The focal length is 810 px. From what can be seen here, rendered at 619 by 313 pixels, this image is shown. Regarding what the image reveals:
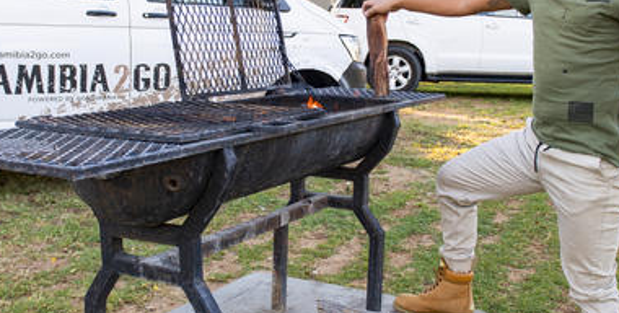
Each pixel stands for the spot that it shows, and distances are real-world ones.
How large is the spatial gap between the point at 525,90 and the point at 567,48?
14.0m

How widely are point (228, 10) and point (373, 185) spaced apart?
3871 mm

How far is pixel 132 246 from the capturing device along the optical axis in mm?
5093

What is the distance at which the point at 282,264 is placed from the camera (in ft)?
12.0

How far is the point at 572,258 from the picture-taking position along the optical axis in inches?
116

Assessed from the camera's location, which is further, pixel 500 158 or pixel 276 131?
pixel 500 158

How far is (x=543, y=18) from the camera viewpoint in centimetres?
300

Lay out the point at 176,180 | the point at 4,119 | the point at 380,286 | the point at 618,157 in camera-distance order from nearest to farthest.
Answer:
1. the point at 176,180
2. the point at 618,157
3. the point at 380,286
4. the point at 4,119

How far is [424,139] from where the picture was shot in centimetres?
958

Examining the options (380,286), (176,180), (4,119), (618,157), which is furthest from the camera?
(4,119)

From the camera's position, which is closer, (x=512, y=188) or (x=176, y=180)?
(x=176, y=180)

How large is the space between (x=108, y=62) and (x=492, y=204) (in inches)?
128

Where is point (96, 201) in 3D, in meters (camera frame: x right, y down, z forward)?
(-0.65, 0.14, 2.48)

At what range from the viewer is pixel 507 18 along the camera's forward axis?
1325 cm

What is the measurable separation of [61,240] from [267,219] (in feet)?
8.36

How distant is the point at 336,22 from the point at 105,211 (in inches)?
229

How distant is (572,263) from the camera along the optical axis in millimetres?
2947

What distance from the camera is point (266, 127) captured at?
8.21 ft

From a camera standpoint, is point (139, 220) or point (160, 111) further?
point (160, 111)

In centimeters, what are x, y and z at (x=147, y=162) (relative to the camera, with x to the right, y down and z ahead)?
(-41, 1, 205)

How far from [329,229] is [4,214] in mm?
2341

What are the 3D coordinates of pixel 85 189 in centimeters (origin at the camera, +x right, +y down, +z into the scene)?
(-68, 10, 245)

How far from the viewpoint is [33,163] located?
1.98m
